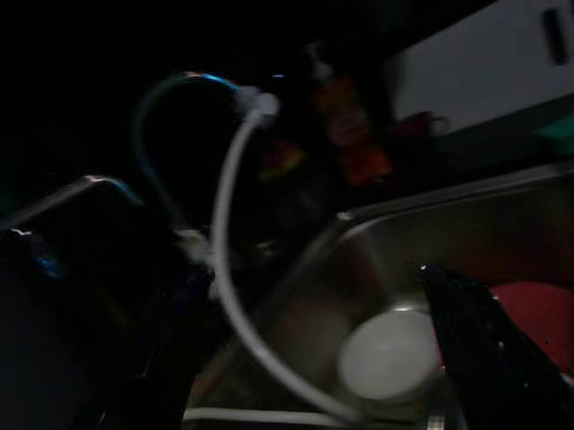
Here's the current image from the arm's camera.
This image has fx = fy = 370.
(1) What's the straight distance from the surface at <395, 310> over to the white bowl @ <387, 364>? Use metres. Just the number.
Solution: 0.113
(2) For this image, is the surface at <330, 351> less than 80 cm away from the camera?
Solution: yes
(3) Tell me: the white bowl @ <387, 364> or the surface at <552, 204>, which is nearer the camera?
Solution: surface at <552, 204>
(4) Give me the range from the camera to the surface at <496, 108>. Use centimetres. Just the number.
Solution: 62.7
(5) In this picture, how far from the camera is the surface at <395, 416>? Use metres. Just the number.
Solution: 0.429
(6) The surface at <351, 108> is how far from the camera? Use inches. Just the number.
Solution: 24.8
